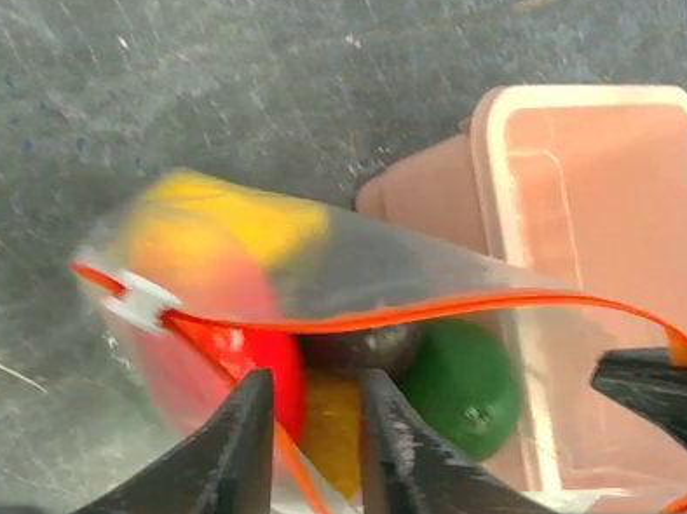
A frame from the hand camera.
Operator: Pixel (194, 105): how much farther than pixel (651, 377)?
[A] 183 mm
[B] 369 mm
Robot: A
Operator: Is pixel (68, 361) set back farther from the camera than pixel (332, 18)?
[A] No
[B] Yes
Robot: A
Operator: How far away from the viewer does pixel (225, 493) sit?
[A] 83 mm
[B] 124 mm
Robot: A
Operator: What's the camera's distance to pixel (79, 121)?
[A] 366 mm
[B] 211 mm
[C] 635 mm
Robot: A
